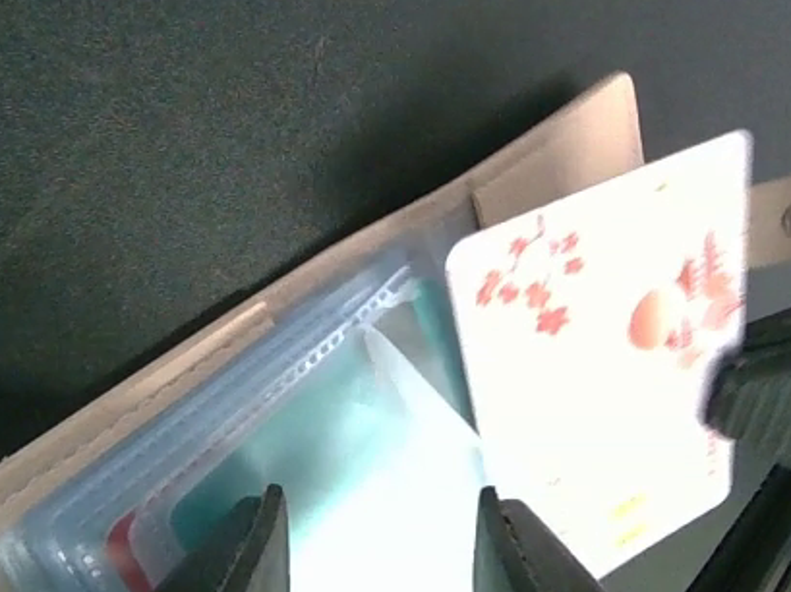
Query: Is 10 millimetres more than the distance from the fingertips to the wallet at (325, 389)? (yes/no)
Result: No.
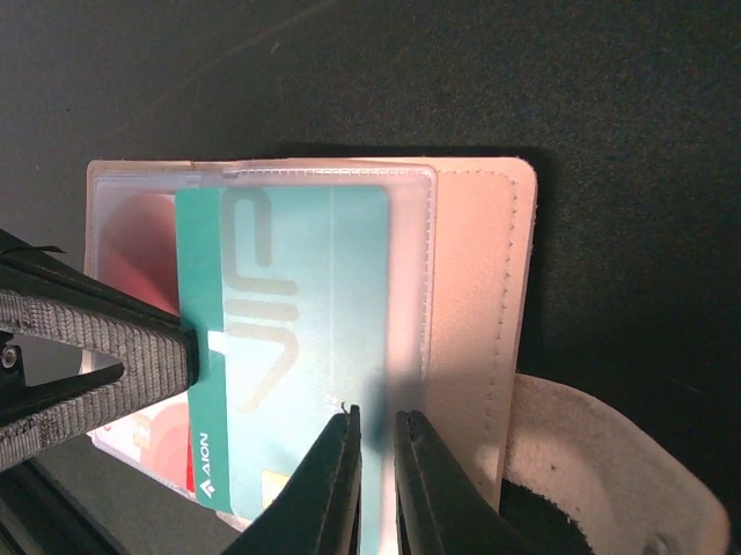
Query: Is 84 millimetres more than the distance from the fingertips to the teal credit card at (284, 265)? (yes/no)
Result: Yes.
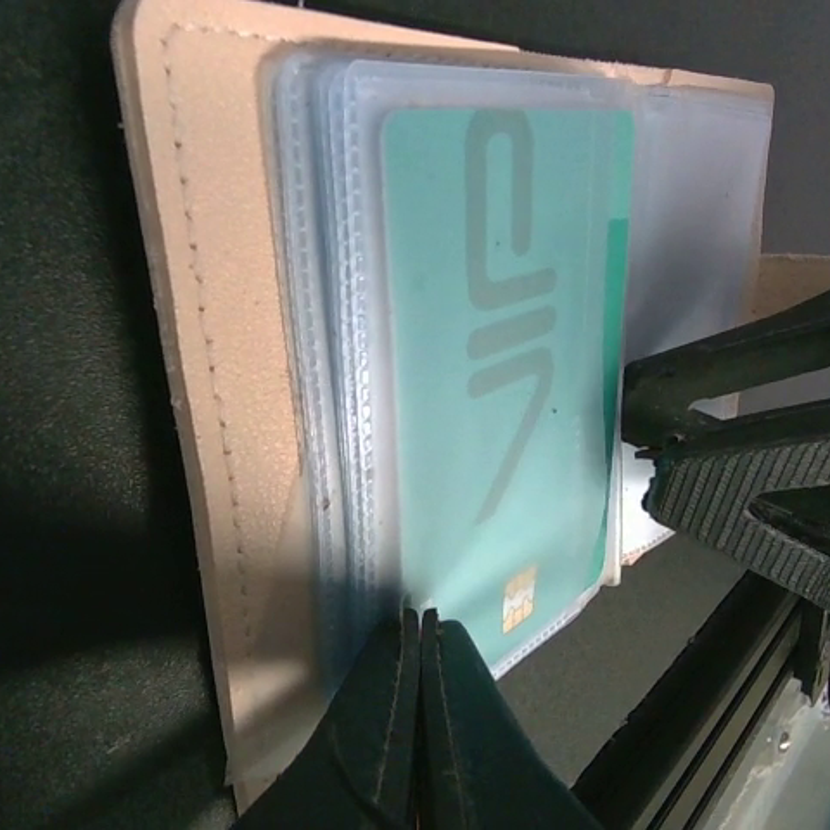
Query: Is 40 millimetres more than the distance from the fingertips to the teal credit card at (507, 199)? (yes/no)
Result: No.
